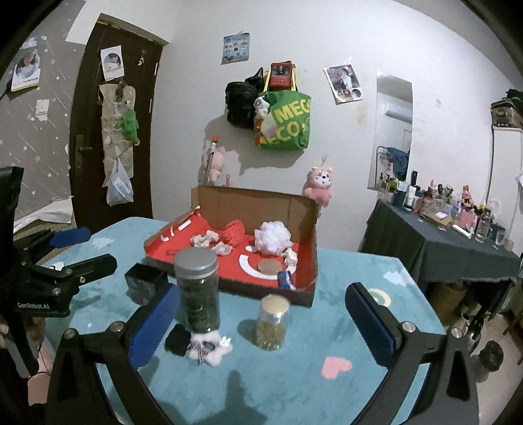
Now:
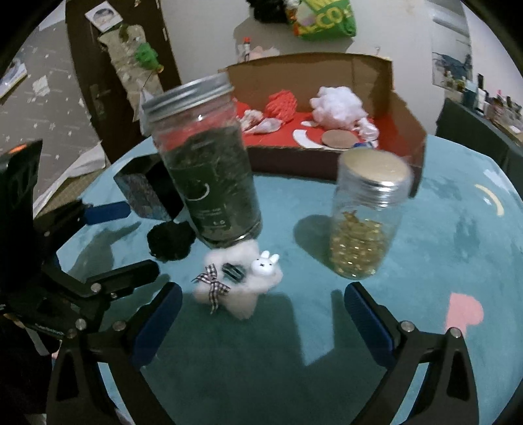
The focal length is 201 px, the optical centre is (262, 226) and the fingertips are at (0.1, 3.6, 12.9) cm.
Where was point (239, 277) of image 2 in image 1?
[212, 348]
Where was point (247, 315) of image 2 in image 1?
[217, 364]
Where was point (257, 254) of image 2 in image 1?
[220, 337]
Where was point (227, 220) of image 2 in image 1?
[206, 321]
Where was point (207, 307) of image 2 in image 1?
[197, 360]
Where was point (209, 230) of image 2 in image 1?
[196, 324]
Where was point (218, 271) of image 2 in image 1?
[201, 344]
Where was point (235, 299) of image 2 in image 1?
[211, 357]
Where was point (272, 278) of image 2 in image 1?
[228, 349]
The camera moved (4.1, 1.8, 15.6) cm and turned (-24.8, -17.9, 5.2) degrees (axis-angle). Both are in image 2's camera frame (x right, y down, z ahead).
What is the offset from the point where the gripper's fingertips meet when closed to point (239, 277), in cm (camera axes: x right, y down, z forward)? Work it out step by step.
Match in image 1: (212, 348)
Lens distortion: too large to triangulate
Depth by eye ≈ 13.2 cm
Right of the camera = (x - centre x) · depth / focal length = (239 - 262) · 13.2 / 201 = -1.5 cm
Down from the camera = (y - centre y) · depth / focal length = (277 - 226) · 13.2 / 201 = 3.3 cm
Offset = (right, down, depth) - fingertips = (-1.5, 3.3, 13.2) - (0.1, 3.6, 12.9) = (-1.6, -0.3, 0.3) cm
Between the fingers? yes
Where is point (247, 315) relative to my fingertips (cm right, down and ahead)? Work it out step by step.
Match in image 1: (217, 364)
Lens distortion: too large to triangulate
Depth by eye ≈ 11.7 cm
Right of the camera ≈ -0.9 cm
Down from the camera ≈ 5.6 cm
Offset = (right, down, depth) - fingertips = (-0.9, 5.6, 11.7) - (0.1, 3.6, 12.9) = (-1.0, 2.0, -1.2) cm
Between the fingers? maybe
